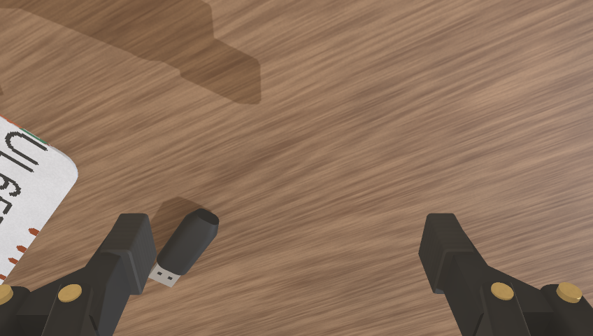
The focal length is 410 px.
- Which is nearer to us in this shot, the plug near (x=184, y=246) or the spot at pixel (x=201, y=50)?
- The spot at pixel (x=201, y=50)
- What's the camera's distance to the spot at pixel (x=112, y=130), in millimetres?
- 155 millimetres
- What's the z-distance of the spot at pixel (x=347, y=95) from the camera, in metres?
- 0.146 metres
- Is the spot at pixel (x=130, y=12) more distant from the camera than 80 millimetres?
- Yes
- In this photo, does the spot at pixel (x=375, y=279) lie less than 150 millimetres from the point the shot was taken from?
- No
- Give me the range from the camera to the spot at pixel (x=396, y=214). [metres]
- 0.175 metres
